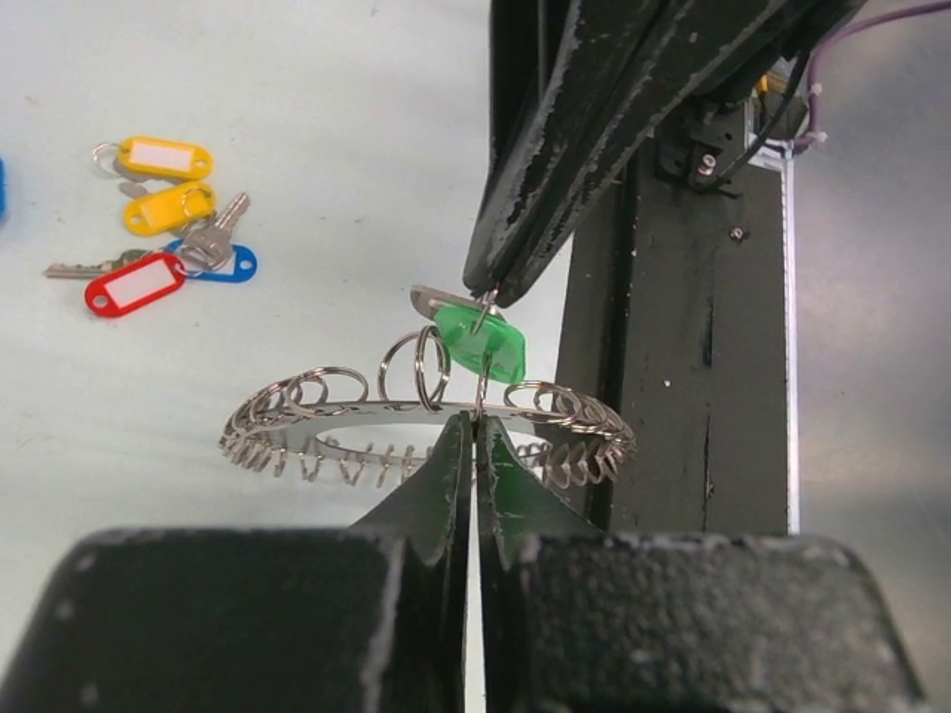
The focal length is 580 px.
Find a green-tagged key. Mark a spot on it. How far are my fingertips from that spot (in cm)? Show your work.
Where the fingertips would meet: at (473, 430), depth: about 14.9 cm
Green-tagged key: at (497, 337), depth: about 14.1 cm
Forward = object depth - fingertip depth = 14.1 - 14.9 = -0.8 cm
Right of the fingertips: about 0.6 cm
Down from the fingertips: about -2.3 cm
Total distance = sqrt(forward^2 + right^2 + down^2) = sqrt((-0.8)^2 + 0.6^2 + (-2.3)^2) = 2.5 cm
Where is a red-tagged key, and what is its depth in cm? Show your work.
Pixel: (124, 290)
Opposite edges: (127, 266), (145, 305)
Span in the image = sqrt((145 - 127)^2 + (305 - 266)^2) = 43 px
True span: about 2.1 cm
Distance from the camera = focal length * true span / span in the image = 580 * 2.1 / 43 = 28.3 cm
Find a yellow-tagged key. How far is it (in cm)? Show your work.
Pixel: (153, 214)
Opposite edges: (125, 223), (215, 194)
Span in the image = sqrt((215 - 125)^2 + (223 - 194)^2) = 95 px
True span: about 4.9 cm
Distance from the camera = focal length * true span / span in the image = 580 * 4.9 / 95 = 29.9 cm
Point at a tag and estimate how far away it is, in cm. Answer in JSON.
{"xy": [239, 268], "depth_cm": 31.9}
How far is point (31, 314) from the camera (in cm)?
28.7
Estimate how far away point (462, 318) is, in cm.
14.1
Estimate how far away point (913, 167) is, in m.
0.491
